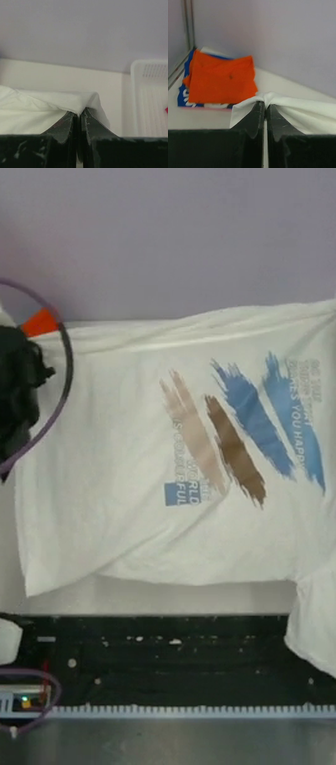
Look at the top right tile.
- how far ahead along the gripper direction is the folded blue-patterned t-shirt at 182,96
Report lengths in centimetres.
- 20.2 centimetres
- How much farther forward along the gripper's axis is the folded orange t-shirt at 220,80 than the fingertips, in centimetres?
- 27.3 centimetres
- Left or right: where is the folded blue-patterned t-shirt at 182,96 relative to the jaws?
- Left
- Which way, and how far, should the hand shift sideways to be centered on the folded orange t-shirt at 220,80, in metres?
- Left by 0.161 metres
